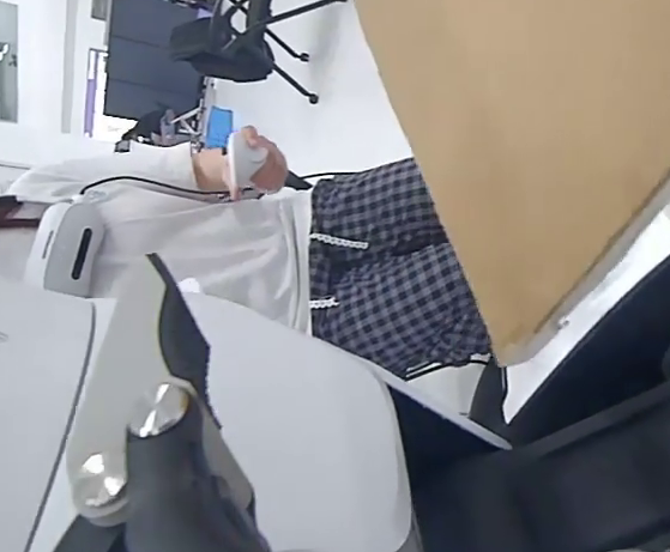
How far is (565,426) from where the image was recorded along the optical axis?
726mm

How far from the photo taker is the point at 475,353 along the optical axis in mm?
844

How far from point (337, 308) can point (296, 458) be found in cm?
55.5

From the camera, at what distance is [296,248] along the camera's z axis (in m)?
0.941

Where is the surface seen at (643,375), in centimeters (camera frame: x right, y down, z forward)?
(37.8, 13.2, 67.1)

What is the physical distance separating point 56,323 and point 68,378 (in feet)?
0.112

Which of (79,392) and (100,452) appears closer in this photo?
(100,452)

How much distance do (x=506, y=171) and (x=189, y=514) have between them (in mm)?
108

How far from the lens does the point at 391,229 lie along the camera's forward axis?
2.881 ft

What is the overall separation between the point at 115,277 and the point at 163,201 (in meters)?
0.137

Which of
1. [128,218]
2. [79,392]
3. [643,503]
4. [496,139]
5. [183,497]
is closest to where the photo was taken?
[183,497]

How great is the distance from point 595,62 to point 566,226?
3.8cm

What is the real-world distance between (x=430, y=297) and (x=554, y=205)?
68.3 centimetres

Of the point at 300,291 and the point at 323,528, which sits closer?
the point at 323,528

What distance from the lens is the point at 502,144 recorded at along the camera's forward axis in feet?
0.489

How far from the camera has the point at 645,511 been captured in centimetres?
57.1

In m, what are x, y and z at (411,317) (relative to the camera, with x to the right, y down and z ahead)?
(0.102, 0.061, 0.826)

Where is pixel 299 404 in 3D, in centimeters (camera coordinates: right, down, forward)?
(-2.2, 7.6, 36.6)

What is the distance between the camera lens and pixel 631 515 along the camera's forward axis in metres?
0.577

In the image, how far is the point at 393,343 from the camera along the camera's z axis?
33.68 inches

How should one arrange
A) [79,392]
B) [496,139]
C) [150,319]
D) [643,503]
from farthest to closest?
[643,503] > [79,392] > [496,139] > [150,319]

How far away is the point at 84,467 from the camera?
0.093 meters

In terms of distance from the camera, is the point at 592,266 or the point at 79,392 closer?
the point at 592,266
